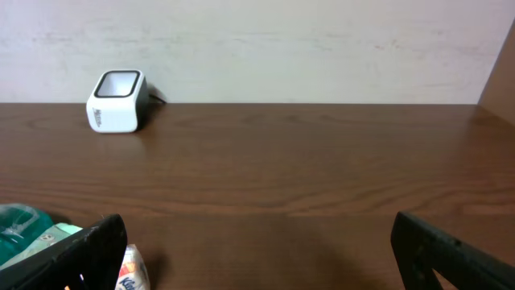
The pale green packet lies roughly 247 mm from the fingertips.
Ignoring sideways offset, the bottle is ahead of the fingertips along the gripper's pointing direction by 137 mm.
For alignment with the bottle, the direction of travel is left.
